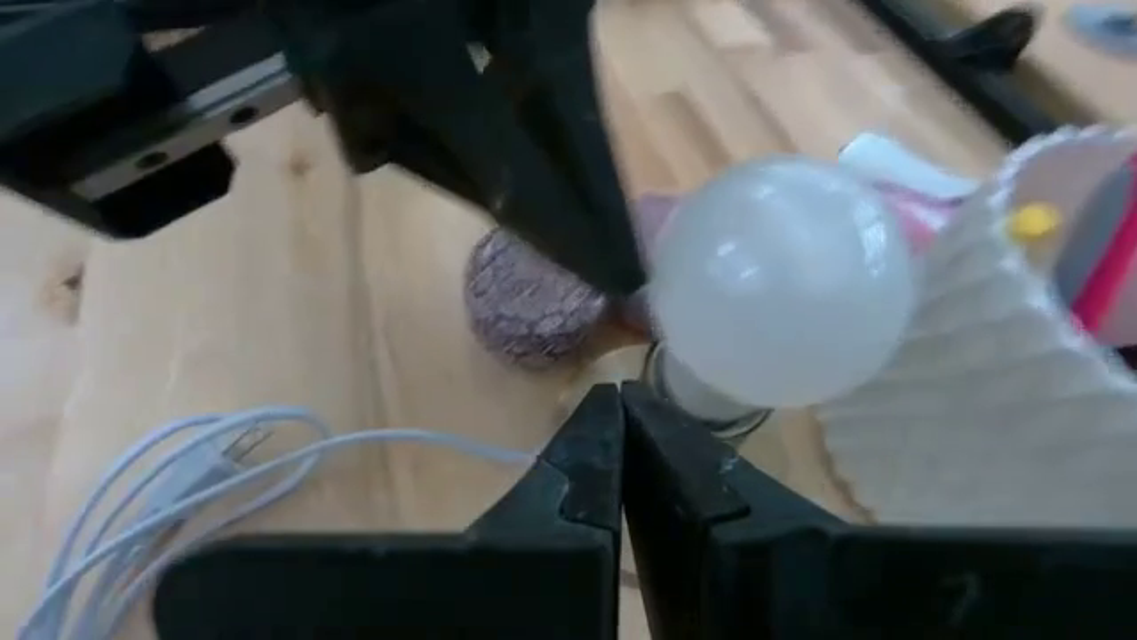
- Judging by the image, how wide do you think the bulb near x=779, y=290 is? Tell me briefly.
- 5.5 cm
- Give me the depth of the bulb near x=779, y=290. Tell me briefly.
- 11.8 cm, roughly.
